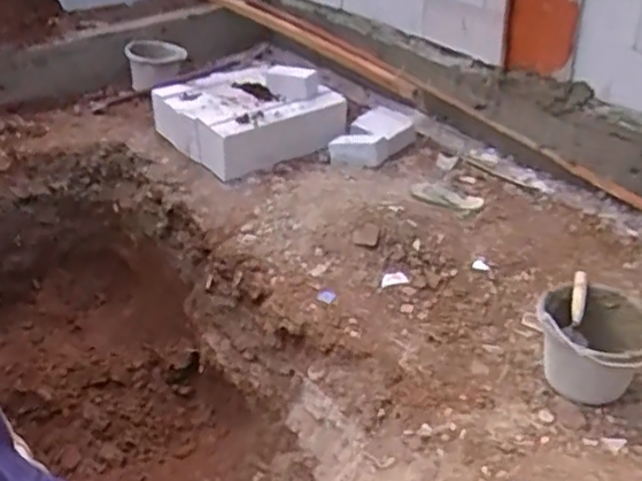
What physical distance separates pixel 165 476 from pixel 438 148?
4.520 feet

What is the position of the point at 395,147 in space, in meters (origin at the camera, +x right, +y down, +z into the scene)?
(0.269, -0.336, 2.628)

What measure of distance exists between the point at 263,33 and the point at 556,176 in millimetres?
1172

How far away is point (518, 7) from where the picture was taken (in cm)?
200.8

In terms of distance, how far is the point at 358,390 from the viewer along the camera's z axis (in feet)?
6.144

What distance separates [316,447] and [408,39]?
137.4cm

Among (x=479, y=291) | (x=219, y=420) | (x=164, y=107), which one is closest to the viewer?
(x=479, y=291)

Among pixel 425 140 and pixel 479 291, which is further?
pixel 425 140

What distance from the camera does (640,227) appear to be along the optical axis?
89.91 inches

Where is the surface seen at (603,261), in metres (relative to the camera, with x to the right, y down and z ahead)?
(0.843, 0.061, 2.189)

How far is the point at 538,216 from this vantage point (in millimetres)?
2304

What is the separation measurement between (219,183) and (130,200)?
372 millimetres

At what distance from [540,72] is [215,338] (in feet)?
4.326

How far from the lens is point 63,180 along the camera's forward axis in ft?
8.383

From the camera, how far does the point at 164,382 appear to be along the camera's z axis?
2.363m

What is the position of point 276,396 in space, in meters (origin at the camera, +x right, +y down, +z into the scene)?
(-0.126, 0.439, 2.069)

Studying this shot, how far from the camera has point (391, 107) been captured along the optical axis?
2553mm

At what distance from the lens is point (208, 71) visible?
8.865 ft

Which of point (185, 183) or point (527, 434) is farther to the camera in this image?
point (185, 183)

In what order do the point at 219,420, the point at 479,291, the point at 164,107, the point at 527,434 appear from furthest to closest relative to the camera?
the point at 164,107 > the point at 219,420 > the point at 479,291 > the point at 527,434

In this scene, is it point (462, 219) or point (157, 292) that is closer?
point (462, 219)

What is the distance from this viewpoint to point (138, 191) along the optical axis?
2.535 metres

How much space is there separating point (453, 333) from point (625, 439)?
18.37 inches
